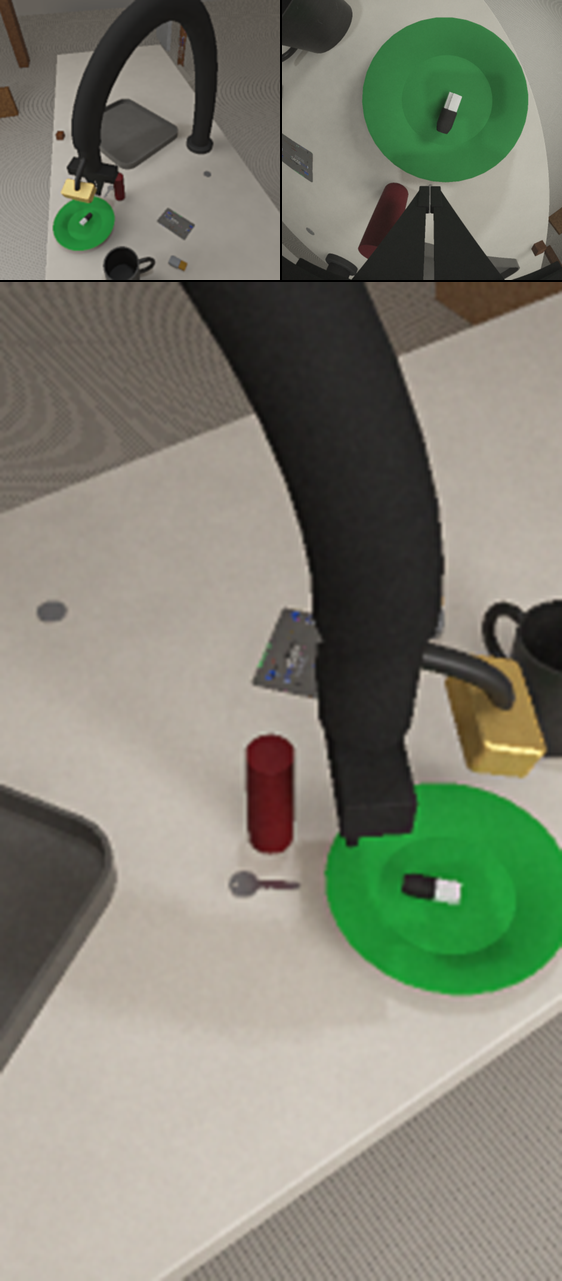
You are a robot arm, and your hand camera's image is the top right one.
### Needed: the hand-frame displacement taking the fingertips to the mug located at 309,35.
10.6 centimetres left; 13.2 centimetres up; 0.7 centimetres forward.

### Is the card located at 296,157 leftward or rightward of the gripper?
Left.

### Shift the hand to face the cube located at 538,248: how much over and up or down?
23.9 centimetres right; 21.8 centimetres down.

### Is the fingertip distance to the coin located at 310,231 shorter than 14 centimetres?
No.

